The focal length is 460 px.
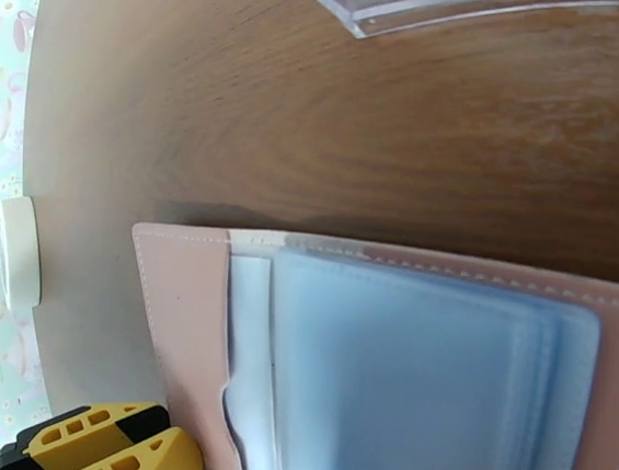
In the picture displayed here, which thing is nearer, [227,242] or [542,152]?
[542,152]

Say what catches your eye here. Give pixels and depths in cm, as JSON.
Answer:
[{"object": "open pink card holder", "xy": [618, 375], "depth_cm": 5.3}, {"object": "brown worktop", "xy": [576, 123], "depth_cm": 6.1}]

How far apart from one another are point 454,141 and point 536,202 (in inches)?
0.73

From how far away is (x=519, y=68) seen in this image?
0.067 metres

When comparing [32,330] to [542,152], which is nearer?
[542,152]

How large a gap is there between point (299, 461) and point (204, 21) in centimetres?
13.6

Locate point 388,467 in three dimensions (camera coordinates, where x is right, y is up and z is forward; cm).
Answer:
(1.6, -4.7, 8.4)

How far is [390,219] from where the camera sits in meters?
0.090

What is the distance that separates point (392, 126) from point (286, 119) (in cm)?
3.2

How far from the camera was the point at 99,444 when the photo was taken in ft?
0.477

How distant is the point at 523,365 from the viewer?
0.064 m

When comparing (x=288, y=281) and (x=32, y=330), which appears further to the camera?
(x=32, y=330)

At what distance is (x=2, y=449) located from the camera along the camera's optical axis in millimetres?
138

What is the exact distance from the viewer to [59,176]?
301mm

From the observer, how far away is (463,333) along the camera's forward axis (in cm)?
7.1

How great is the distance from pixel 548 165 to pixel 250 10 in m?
0.094

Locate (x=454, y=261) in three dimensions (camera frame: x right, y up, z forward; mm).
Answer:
(24, -4, 74)

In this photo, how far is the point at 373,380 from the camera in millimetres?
86
